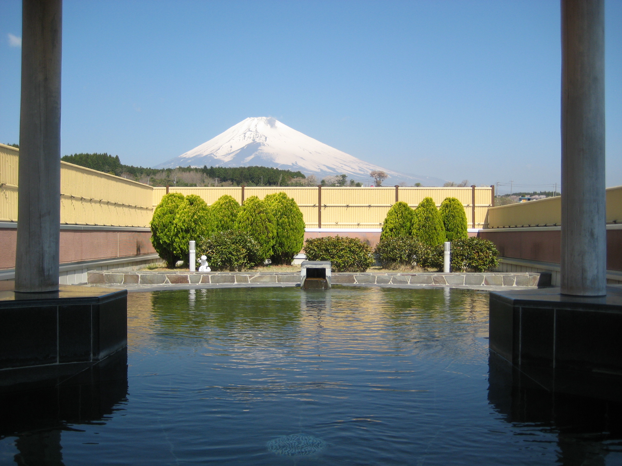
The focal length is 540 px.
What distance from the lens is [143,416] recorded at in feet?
13.8

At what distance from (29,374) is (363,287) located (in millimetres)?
10526

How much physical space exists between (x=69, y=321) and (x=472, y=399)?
4.00m

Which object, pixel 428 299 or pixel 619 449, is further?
pixel 428 299

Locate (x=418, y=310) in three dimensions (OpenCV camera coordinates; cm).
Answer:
(200, 144, 1009)

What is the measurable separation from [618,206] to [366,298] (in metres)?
5.85

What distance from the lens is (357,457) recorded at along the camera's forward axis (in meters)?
3.43

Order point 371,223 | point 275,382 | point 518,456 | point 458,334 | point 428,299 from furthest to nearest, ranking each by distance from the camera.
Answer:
point 371,223 > point 428,299 > point 458,334 > point 275,382 > point 518,456

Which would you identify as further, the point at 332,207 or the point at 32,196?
the point at 332,207

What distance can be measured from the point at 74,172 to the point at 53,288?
1057 cm

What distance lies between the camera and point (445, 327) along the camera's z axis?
8.12m

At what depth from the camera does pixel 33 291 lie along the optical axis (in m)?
5.92

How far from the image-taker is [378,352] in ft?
21.1

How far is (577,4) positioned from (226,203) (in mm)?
15161

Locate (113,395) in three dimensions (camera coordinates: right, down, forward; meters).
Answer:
(-1.74, 1.43, 4.79)

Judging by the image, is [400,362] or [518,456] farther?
[400,362]

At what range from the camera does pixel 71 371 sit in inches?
214

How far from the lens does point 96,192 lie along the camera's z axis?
1714 cm

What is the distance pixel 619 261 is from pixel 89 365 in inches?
418

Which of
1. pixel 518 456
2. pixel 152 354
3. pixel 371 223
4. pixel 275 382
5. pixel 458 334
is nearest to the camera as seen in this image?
pixel 518 456

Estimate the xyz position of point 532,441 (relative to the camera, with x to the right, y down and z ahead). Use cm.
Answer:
(151, 143, 373)

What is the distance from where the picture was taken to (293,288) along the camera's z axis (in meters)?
14.6

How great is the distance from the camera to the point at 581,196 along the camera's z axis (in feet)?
19.1
